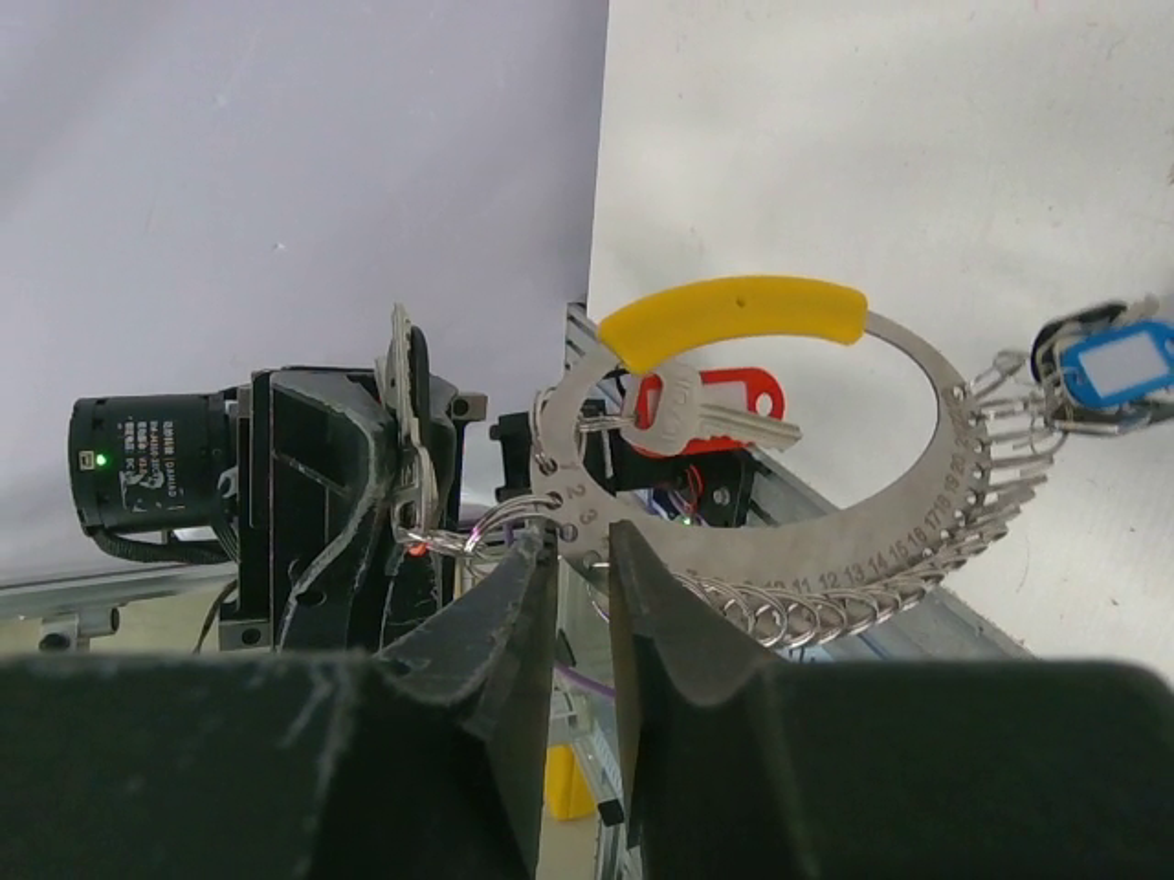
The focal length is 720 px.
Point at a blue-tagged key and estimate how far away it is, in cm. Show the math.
Location: (1119, 365)
Edges: (1111, 331), (1131, 401)
Apparent size = √((1131 - 1111)² + (401 - 331)²) = 73 px
Physical size ≈ 2.4 cm
Distance from the camera = focal length · physical size / apparent size = 720 · 2.4 / 73 = 23.7 cm
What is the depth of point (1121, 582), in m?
0.261
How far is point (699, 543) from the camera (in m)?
0.172
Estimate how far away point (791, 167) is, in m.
0.425
